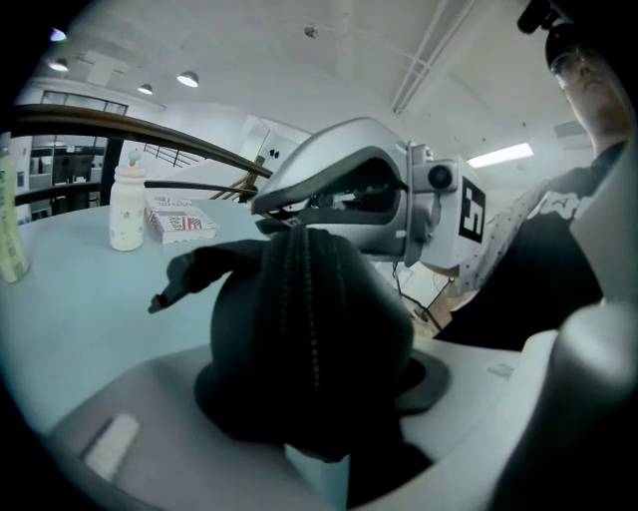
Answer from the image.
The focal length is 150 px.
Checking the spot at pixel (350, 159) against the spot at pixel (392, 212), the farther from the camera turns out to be the spot at pixel (392, 212).
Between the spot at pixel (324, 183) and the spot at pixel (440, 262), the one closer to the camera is the spot at pixel (324, 183).
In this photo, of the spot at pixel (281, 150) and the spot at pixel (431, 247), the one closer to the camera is the spot at pixel (431, 247).
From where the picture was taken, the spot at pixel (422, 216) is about 10.6 cm away.
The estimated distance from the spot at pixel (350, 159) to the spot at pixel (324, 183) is 2.3 cm.
